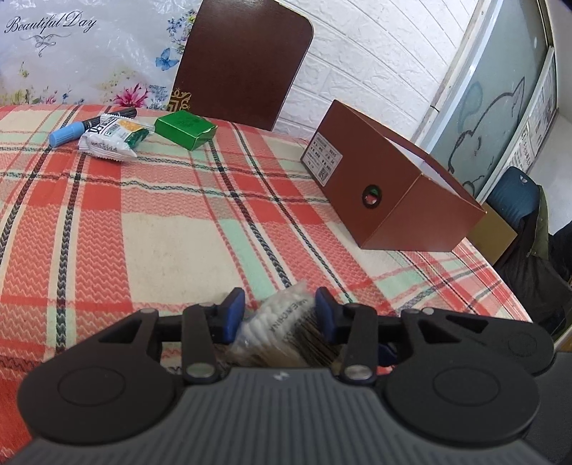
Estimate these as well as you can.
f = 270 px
camera depth of the brown box @ (389, 189) (metres)	0.249
the spot at (347, 283) depth value (metres)	0.220
3D dist the spot at (171, 248) to the green box @ (185, 129) (metres)	0.178
camera-to-green box @ (185, 129) distance (metres)	0.283
